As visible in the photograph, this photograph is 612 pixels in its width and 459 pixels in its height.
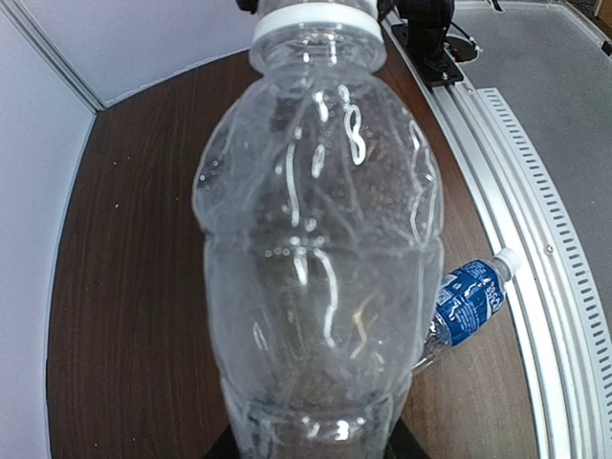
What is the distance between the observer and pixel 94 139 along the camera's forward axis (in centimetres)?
59.6

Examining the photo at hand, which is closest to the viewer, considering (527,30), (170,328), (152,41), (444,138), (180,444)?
(180,444)

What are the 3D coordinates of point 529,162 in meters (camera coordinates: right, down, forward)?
(0.300, -0.107, 0.371)

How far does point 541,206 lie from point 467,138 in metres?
0.141

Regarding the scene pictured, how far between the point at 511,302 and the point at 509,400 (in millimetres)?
109

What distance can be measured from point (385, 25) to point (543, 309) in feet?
1.926

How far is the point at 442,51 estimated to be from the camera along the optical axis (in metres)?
0.464

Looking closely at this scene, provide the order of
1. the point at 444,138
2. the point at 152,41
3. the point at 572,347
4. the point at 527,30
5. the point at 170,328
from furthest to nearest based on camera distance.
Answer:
the point at 152,41
the point at 527,30
the point at 444,138
the point at 170,328
the point at 572,347

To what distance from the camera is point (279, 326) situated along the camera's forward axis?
54 mm

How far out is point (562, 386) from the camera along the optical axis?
0.259 m

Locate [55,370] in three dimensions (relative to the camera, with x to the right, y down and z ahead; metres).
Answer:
(-0.428, 0.218, 0.385)

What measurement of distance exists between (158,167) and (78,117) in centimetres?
36.6

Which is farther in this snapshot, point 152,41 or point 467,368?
point 152,41

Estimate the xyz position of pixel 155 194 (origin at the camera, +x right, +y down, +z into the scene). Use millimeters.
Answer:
(-256, -72, 474)

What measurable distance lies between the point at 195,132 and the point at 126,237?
0.213 m

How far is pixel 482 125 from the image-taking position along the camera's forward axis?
40.9cm

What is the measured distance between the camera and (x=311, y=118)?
0.187 feet

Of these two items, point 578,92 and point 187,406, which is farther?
point 578,92

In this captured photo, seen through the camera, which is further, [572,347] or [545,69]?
[545,69]

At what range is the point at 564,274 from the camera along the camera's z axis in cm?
30.6

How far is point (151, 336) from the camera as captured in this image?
1.242 ft

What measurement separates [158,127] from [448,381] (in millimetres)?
625

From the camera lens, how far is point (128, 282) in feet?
1.374
